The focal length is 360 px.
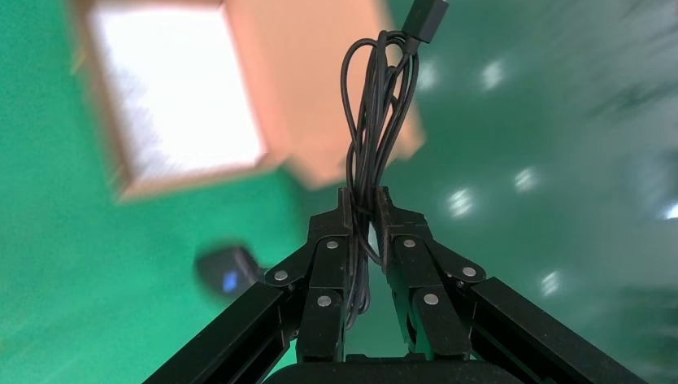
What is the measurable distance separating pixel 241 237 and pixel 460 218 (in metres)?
0.360

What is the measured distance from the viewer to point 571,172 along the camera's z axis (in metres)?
0.687

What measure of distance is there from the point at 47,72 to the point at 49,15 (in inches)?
2.42

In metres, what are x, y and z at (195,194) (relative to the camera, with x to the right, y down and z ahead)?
(-0.158, 0.003, 0.391)

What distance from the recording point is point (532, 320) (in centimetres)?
8.2

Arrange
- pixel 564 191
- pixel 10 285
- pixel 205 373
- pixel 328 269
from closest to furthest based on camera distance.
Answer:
pixel 205 373
pixel 328 269
pixel 10 285
pixel 564 191

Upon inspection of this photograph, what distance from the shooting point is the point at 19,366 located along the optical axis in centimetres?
28.6

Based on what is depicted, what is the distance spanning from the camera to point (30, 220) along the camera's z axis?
1.008 feet

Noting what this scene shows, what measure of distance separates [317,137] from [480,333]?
39.3 cm

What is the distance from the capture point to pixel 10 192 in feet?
0.999

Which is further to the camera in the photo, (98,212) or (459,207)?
(459,207)

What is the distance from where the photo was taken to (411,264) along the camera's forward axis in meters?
0.101

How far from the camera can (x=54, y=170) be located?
32.5cm

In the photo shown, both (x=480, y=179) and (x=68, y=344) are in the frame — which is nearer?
(x=68, y=344)

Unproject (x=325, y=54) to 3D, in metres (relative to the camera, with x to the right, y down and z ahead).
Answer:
(-0.018, -0.182, 0.472)

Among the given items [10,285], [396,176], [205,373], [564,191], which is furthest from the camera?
[564,191]

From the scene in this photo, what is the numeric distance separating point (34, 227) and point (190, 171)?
0.469ft

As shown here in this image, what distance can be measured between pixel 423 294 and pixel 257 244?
352 millimetres

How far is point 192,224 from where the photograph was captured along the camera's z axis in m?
0.384

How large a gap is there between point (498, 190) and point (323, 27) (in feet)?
1.318

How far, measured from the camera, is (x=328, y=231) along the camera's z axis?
122 millimetres

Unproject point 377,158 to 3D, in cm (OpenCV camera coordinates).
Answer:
(1.6, -1.4, 14.9)

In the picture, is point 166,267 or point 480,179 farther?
point 480,179
